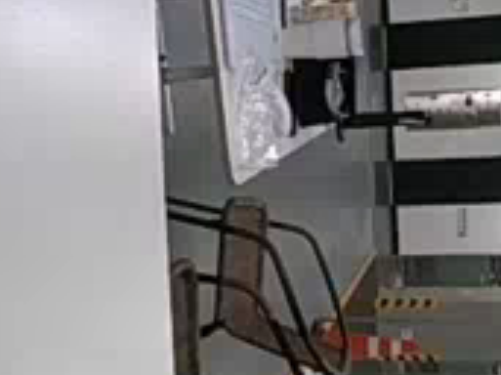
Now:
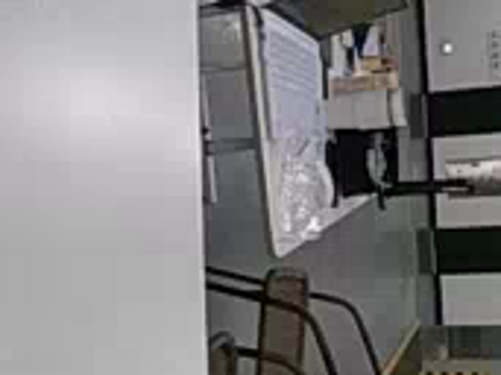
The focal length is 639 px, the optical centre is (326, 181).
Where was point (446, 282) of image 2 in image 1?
[402, 213]
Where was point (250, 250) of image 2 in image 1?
[209, 179]
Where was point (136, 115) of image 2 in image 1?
[93, 39]
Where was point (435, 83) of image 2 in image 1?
[395, 14]
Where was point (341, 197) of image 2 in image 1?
[299, 127]
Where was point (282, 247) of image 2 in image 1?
[241, 175]
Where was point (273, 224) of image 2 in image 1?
[232, 152]
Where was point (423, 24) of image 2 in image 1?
out of view
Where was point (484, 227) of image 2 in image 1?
[441, 159]
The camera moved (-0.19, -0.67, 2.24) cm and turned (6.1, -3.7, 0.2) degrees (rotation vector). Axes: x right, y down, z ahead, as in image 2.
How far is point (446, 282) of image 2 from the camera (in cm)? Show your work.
In image 1: (402, 213)
Lens distortion: small
Corrected for the turn = (402, 213) rotated by (-6.1, 3.7, -0.2) degrees = (446, 282)
Parallax in x = 446 - 446 = 0 px, too small to triangulate
Estimated depth ≈ 985.5 cm
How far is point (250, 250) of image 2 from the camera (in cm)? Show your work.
In image 1: (209, 179)
Lens distortion: small
Corrected for the turn = (209, 179) rotated by (-6.1, 3.7, -0.2) degrees = (251, 247)
Parallax in y = 247 - 250 = -3 px, too small to triangulate
Estimated depth ≈ 298.1 cm
